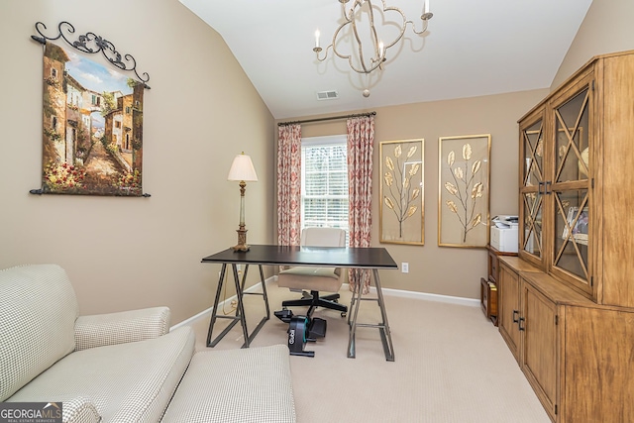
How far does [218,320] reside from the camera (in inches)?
111

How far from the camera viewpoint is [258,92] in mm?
3775

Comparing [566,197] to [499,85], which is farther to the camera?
[499,85]

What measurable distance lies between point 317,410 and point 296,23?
10.9 feet

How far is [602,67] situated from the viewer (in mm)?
1379

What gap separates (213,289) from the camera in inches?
117

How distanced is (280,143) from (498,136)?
2869 mm

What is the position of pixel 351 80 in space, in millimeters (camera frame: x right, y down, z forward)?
(425, -1627, 3367)

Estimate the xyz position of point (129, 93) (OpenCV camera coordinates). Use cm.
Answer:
(-146, -92, 210)

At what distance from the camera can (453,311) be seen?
3086 mm

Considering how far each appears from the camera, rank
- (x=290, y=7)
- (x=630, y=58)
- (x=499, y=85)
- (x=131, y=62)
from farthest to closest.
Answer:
1. (x=499, y=85)
2. (x=290, y=7)
3. (x=131, y=62)
4. (x=630, y=58)

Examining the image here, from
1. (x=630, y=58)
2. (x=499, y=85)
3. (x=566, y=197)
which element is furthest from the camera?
(x=499, y=85)

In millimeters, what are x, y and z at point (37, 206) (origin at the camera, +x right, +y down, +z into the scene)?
(-1674, -30, 1618)

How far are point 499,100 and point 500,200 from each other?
1173mm

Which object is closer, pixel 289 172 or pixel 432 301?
pixel 432 301

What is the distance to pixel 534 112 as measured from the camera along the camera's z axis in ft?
7.39

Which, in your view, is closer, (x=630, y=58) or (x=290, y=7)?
(x=630, y=58)

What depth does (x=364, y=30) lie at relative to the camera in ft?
9.00

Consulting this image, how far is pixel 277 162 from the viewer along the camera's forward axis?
4207 millimetres

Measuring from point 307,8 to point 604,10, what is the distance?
7.80 feet

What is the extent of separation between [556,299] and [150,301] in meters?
2.81

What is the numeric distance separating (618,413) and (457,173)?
2.49 metres

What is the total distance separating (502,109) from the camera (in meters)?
3.17
